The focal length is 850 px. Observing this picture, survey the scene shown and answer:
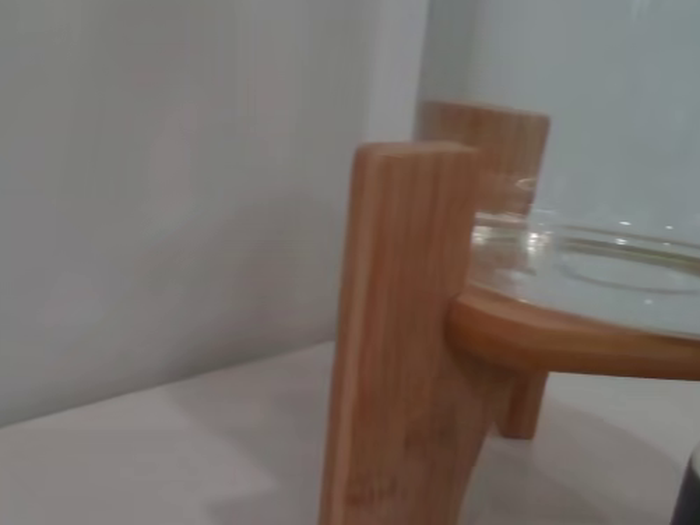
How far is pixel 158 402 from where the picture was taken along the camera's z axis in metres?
0.380

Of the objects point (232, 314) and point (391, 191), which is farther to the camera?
point (232, 314)

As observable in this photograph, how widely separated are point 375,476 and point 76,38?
0.693 ft

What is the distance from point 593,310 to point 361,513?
0.282ft

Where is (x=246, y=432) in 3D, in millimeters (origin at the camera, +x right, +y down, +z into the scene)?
(-44, 73, 363)

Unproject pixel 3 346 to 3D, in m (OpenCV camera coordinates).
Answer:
(-0.146, 0.036, 0.353)

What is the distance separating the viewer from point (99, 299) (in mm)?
378

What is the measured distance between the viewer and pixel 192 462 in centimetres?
33.5

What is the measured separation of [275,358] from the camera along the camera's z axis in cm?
44.1

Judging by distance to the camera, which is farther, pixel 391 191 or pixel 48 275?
pixel 48 275

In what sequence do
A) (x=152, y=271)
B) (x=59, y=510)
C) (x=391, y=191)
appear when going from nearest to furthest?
1. (x=391, y=191)
2. (x=59, y=510)
3. (x=152, y=271)

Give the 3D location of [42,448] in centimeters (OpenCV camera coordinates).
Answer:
(-12.2, 7.4, 33.4)

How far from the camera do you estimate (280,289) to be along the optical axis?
453mm

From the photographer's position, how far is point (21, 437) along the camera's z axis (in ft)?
1.116

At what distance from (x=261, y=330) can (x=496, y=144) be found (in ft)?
0.779

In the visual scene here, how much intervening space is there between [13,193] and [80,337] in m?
0.075

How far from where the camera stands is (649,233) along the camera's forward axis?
0.762 ft

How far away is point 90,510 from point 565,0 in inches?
8.92

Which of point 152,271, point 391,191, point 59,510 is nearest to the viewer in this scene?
point 391,191

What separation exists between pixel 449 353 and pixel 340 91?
233 mm

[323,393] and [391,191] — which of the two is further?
[323,393]

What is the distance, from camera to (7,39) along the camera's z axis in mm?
317

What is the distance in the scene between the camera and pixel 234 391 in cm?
39.9
